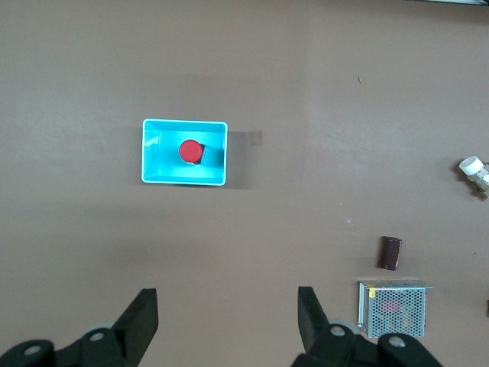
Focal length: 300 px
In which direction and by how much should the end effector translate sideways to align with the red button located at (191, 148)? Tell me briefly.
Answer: Approximately 8.2 cm to the left.
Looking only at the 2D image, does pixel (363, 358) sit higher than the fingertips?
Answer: Nope.
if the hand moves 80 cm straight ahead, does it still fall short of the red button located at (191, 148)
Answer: nope
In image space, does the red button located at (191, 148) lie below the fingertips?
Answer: Nope.
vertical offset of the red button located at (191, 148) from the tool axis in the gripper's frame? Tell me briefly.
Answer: Approximately 9.6 cm up.
